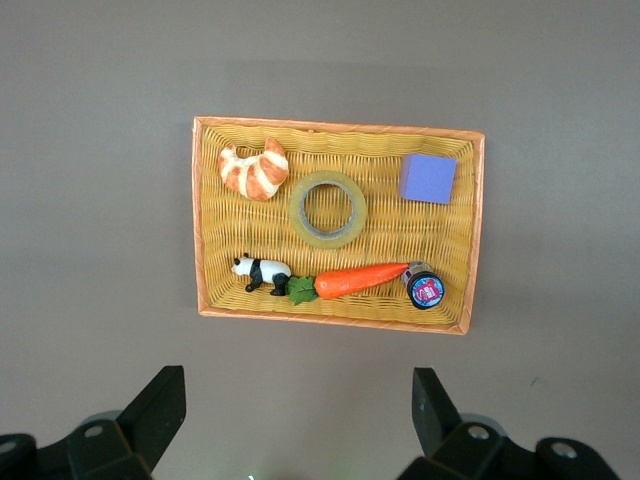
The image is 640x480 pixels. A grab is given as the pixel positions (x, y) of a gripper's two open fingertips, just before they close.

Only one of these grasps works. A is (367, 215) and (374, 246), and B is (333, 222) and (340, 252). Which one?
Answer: B

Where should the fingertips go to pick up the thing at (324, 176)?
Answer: [[341, 215], [368, 227]]

